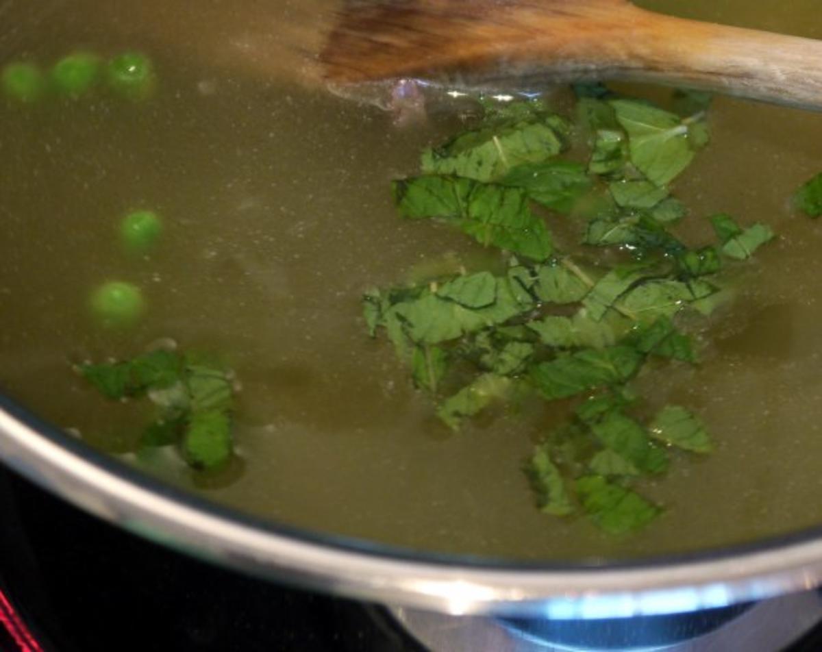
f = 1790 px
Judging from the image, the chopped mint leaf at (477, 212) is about 26 mm long.
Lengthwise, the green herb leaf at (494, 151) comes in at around 23 mm.
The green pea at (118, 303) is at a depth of 282 mm.
